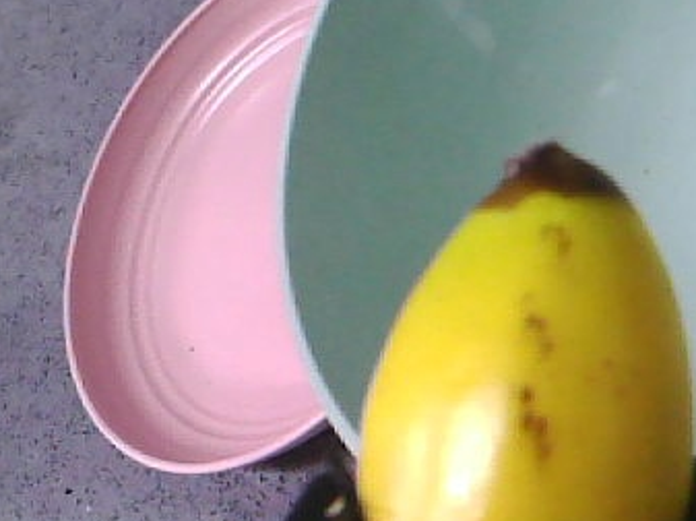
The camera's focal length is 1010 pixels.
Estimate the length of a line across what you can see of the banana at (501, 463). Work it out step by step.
Actual span ≈ 3.3 cm
Endpoints: (362, 458), (690, 471)
Span in the image = √((690 - 362)² + (471 - 458)²) = 328 px
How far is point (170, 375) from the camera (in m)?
0.38
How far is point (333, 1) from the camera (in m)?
0.25
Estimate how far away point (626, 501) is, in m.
0.09
